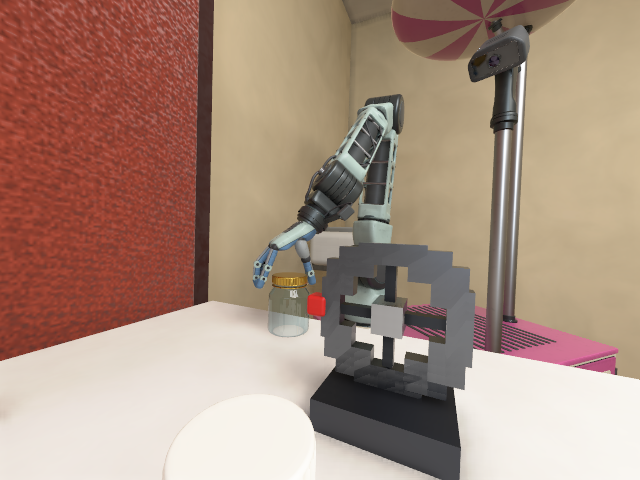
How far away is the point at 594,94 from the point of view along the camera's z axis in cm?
163.6

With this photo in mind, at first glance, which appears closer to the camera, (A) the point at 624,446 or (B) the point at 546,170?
(A) the point at 624,446

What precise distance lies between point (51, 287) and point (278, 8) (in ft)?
4.990

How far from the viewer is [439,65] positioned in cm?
200.2

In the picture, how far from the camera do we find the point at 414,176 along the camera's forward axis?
2087 mm

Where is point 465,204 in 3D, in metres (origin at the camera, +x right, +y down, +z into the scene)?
(1.106, -0.270, 1.939)

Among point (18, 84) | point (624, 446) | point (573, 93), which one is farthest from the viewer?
point (573, 93)

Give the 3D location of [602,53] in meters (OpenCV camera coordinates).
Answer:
(1.792, -1.183, 1.619)

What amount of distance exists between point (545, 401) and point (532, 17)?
1.173 meters

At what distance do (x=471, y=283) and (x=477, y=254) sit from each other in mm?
224

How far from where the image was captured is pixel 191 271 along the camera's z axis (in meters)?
0.656

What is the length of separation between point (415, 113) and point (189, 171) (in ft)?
6.585

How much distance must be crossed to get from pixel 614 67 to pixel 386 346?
99.48 inches

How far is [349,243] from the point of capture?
4.569 feet

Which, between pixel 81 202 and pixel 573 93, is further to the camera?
pixel 573 93

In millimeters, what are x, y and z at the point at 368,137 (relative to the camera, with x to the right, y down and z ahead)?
(115, -242, 604)

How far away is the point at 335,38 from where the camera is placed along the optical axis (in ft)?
6.437

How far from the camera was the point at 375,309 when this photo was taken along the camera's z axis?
0.236 meters

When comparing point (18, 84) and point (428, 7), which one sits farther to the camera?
point (428, 7)

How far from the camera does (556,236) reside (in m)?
1.721

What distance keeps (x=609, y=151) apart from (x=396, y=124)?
1838 millimetres

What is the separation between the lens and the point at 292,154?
145.1 cm

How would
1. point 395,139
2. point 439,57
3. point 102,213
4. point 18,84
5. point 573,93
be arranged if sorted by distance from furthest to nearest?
point 573,93 > point 439,57 > point 395,139 > point 102,213 > point 18,84
